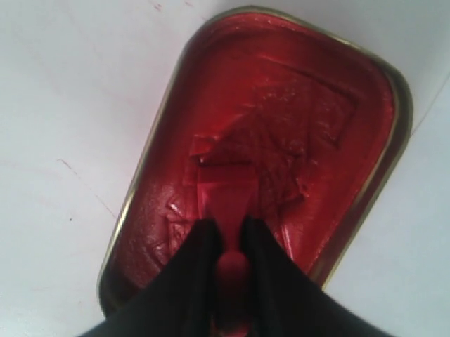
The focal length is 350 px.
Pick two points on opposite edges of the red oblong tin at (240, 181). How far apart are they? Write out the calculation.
Physical size ≈ 9.3 cm
Endpoints: (144, 145), (358, 227)
Size in the image = √((358 - 144)² + (227 - 145)²) = 229 px
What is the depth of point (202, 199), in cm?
11.6
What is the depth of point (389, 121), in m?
0.125
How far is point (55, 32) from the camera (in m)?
0.121
